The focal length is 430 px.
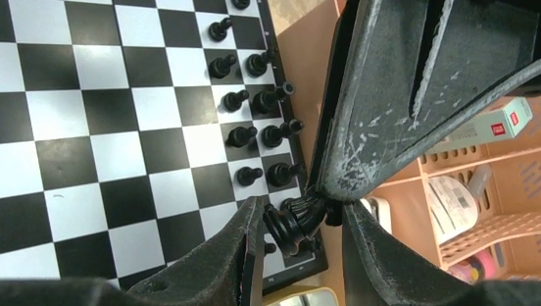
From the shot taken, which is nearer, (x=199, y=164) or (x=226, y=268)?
(x=226, y=268)

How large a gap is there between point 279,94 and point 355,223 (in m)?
0.245

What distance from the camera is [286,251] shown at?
0.465ft

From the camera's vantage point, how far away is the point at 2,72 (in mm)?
271

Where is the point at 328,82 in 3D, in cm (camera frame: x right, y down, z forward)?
(2.2, -2.7, 16.2)

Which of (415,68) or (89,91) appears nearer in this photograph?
(415,68)

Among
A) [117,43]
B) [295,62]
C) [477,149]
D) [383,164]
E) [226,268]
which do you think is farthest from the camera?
[477,149]

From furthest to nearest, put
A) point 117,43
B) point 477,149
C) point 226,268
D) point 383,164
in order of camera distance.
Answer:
point 477,149 → point 117,43 → point 383,164 → point 226,268

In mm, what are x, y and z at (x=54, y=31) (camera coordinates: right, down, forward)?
(-141, -79, 293)

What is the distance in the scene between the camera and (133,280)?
28.6cm

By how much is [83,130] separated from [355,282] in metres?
0.241

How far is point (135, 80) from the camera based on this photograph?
1.032 feet

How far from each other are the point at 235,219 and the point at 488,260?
0.445 metres

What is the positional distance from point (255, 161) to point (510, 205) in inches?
15.15

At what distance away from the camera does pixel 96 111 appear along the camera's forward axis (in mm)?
296

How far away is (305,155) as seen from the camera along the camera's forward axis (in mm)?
386

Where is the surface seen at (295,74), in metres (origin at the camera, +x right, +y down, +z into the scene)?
(0.024, -0.072, 0.392)

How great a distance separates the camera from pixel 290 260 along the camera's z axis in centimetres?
35.4

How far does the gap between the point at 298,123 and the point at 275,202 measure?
0.233 ft

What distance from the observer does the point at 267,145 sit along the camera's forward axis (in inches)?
14.26

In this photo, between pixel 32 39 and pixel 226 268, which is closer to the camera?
pixel 226 268

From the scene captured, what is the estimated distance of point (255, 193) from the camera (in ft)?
1.142

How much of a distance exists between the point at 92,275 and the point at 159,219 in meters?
0.054
